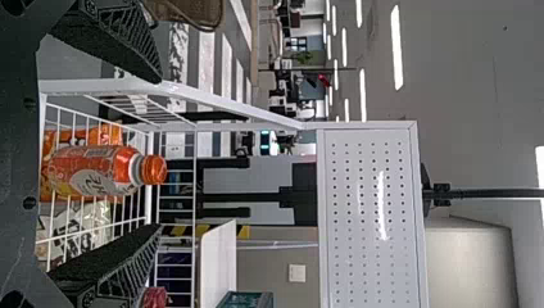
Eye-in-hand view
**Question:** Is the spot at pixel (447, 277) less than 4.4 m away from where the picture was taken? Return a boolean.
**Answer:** True

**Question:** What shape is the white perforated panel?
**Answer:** The white perforated panel is rectangular.

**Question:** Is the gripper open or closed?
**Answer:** The gripper is open.

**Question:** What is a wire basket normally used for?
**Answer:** Holding or carrying items

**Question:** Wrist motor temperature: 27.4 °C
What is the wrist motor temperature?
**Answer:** The wrist motor temperature is 27.4 °C.

